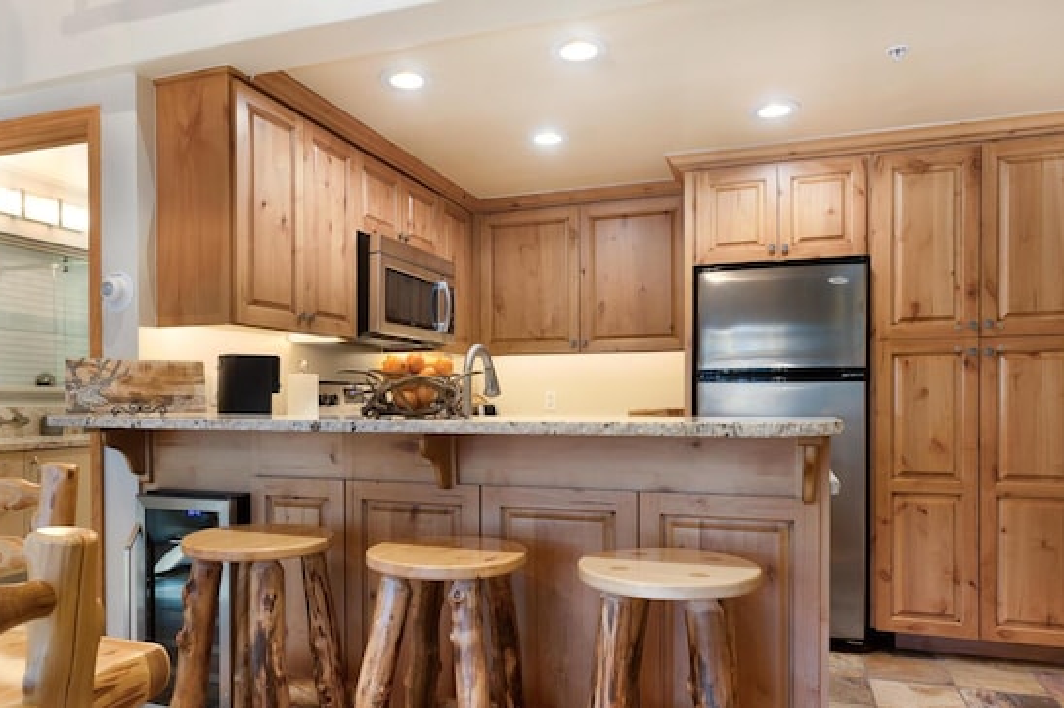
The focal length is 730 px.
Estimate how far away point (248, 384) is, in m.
2.60
